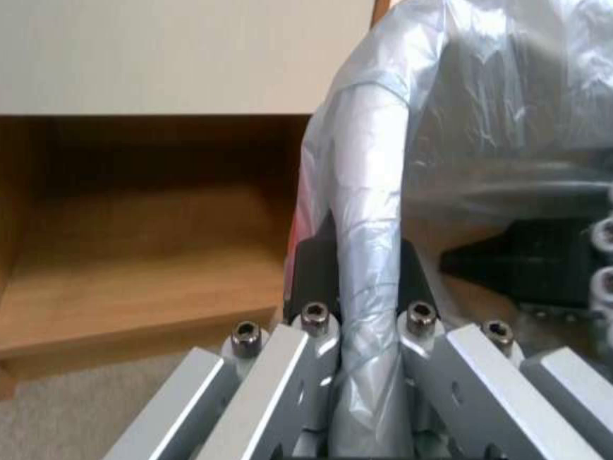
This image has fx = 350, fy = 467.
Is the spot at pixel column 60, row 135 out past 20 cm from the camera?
Yes

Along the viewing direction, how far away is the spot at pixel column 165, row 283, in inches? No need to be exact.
17 in

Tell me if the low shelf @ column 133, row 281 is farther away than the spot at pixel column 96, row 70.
Yes

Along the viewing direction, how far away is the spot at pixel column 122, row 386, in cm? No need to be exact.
43 cm

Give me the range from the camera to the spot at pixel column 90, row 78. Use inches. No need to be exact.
10 in

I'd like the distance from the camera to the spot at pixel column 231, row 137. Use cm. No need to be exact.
64 cm

